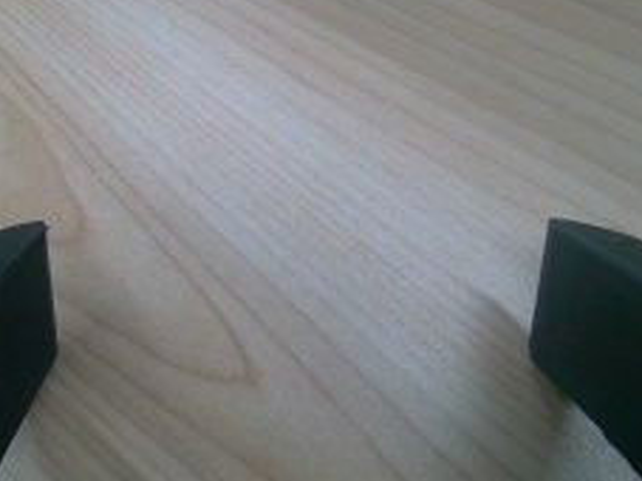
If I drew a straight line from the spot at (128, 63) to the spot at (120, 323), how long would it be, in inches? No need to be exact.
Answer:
2 in
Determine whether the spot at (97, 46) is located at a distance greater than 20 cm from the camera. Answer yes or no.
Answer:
No
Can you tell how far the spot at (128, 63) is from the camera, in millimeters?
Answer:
127 mm
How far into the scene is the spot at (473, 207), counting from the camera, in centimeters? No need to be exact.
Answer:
12 cm
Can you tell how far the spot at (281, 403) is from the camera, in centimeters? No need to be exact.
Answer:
10 cm
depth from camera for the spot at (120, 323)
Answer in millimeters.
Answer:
102 mm
